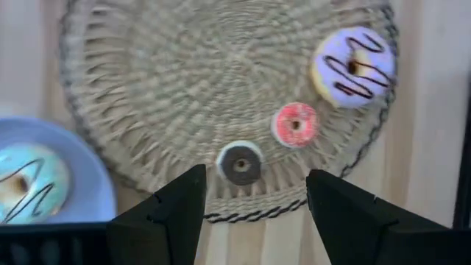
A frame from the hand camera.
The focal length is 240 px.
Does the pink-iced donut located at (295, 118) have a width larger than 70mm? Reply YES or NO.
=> NO.
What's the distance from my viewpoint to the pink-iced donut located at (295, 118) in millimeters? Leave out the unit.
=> 253
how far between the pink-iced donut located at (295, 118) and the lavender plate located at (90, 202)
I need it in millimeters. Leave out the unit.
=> 243
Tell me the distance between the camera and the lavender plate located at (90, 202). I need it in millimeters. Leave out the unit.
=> 263
